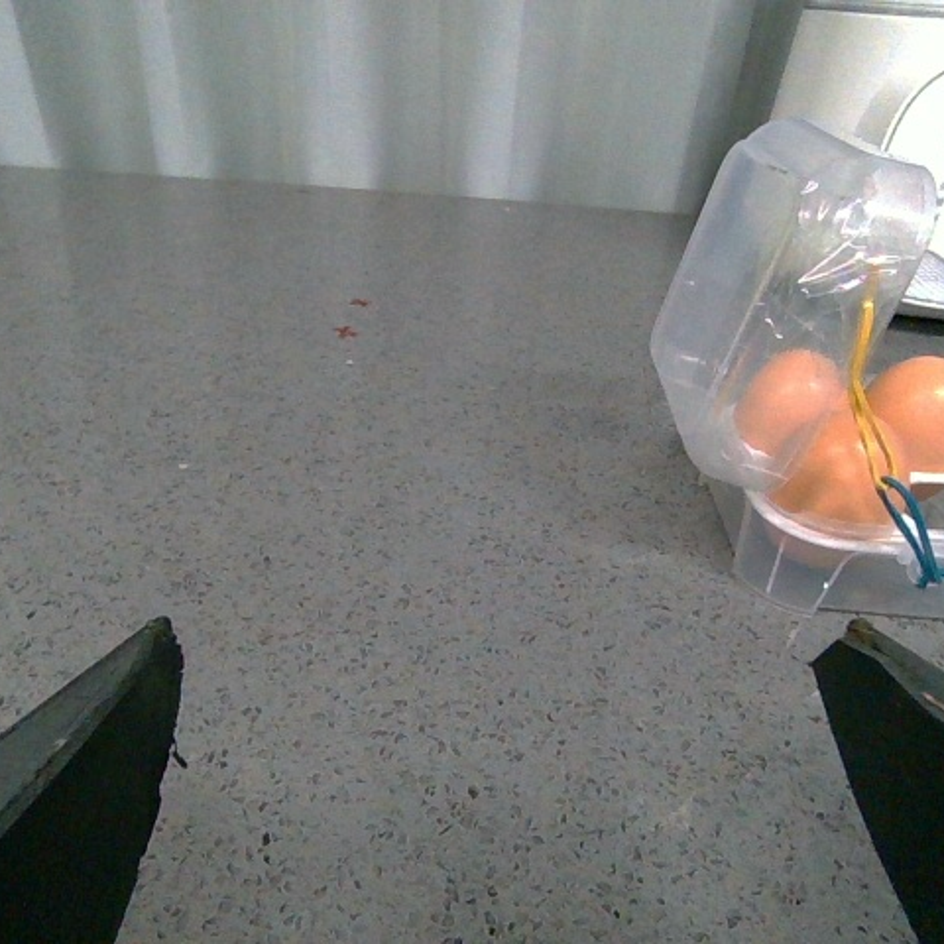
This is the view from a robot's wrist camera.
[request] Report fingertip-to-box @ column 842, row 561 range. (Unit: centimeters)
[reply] 18.3 centimeters.
